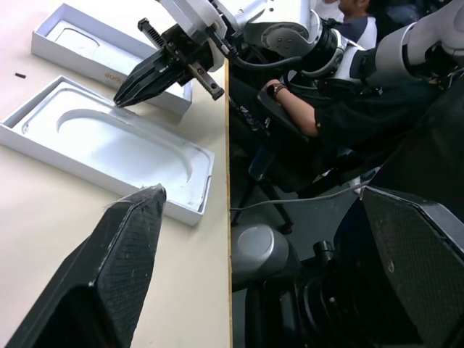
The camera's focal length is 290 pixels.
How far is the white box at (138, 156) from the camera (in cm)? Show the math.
Real span ~ 18.2 cm
Edge pixels: (21, 105), (209, 188)
Apparent span = sqrt((209 - 21)**2 + (188 - 105)**2) = 206 px
Depth = focal length * real span / apparent span = 290 * 18.2 / 206 = 25.6 cm
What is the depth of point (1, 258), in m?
0.18
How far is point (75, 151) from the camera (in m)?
0.25
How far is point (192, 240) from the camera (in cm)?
26.4
